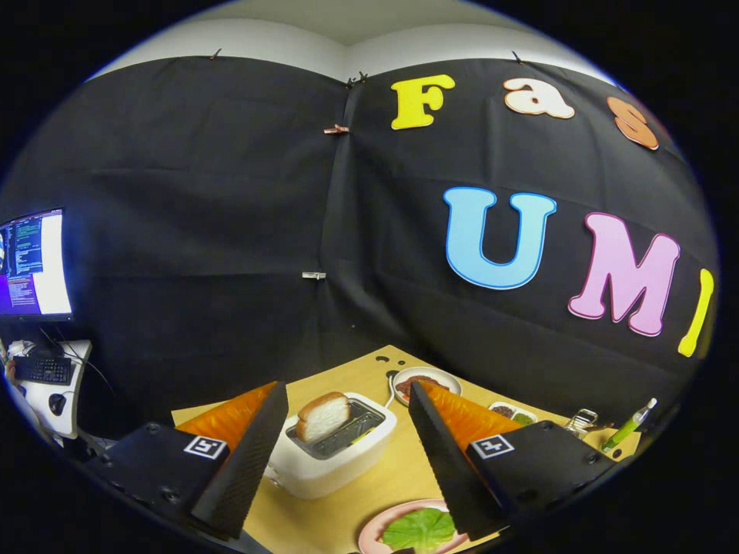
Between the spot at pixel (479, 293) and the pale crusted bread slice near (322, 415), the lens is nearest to the pale crusted bread slice near (322, 415).
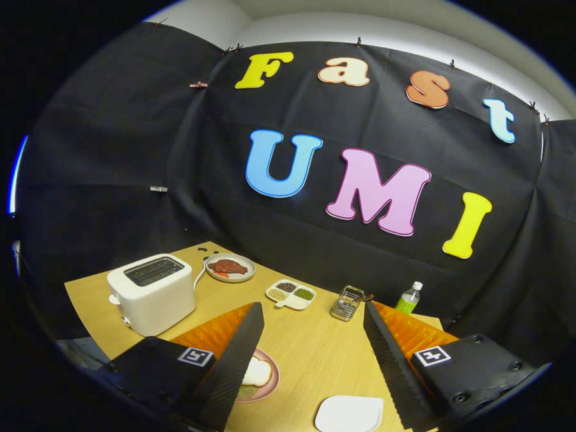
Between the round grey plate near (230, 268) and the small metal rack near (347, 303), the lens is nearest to the small metal rack.
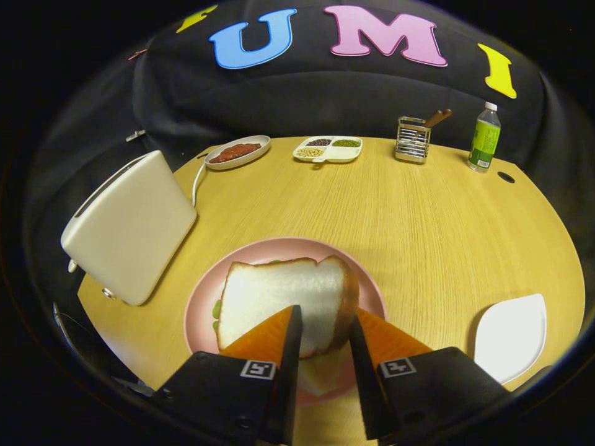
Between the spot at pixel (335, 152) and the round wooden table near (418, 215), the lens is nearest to the round wooden table near (418, 215).
